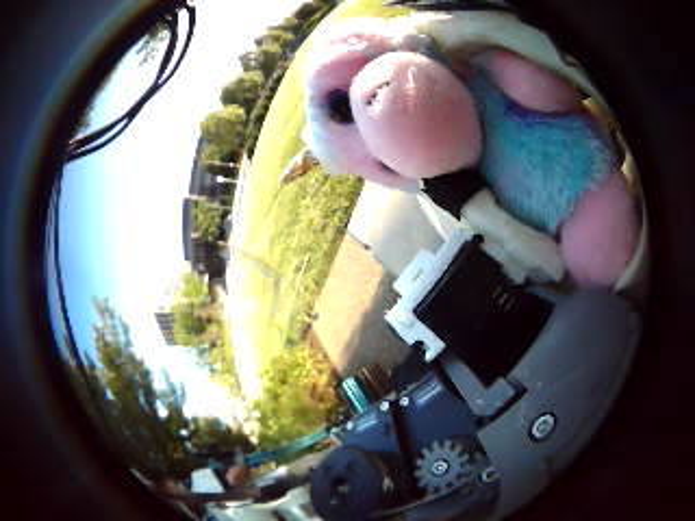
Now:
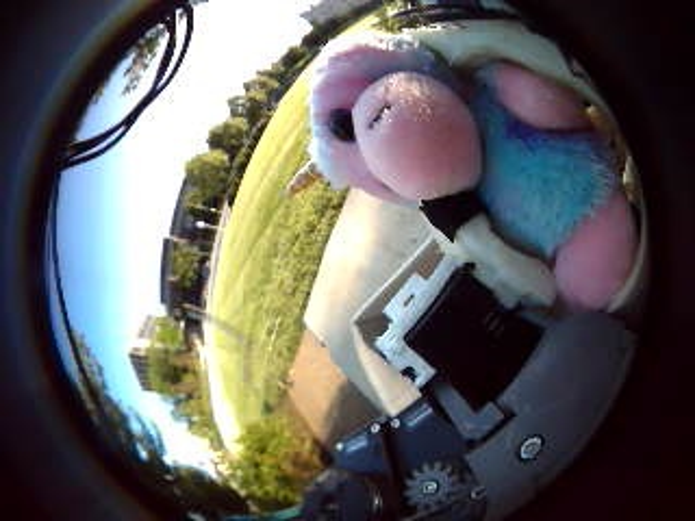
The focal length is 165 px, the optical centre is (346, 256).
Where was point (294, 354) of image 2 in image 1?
[321, 287]
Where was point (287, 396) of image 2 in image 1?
[311, 329]
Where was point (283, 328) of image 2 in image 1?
[311, 264]
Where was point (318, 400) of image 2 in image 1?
[341, 330]
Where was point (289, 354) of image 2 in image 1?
[316, 288]
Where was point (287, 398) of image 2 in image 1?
[311, 331]
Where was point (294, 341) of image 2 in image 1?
[322, 275]
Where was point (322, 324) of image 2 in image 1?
[366, 227]
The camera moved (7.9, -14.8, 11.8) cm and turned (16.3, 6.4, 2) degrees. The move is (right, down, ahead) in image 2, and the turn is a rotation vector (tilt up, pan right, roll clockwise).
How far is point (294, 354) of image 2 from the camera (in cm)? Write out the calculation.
Match in image 1: (321, 287)
Lens distortion: too large to triangulate
Depth ≈ 154.5 cm
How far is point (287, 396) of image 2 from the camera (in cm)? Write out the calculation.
Match in image 1: (311, 329)
Lens distortion: too large to triangulate
Depth ≈ 154.5 cm
